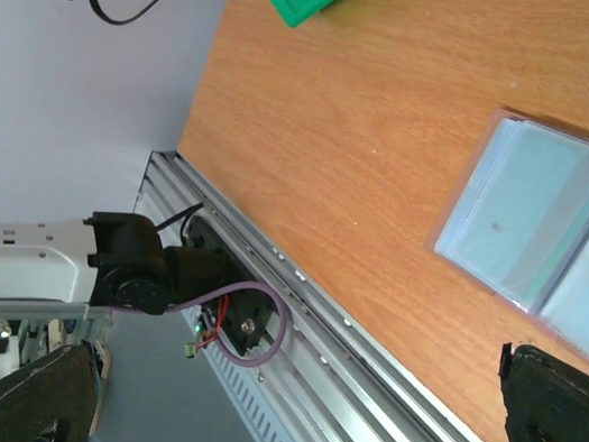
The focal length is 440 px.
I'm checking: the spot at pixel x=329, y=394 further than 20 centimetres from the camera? yes
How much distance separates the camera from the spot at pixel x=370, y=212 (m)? about 0.35 metres
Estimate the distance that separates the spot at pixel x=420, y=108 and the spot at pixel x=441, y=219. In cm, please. about 9 centimetres
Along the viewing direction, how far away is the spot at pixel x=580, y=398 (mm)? about 69 millimetres
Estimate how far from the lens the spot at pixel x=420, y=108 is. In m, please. about 0.33 metres
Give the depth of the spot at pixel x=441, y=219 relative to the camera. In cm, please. about 30 centimetres
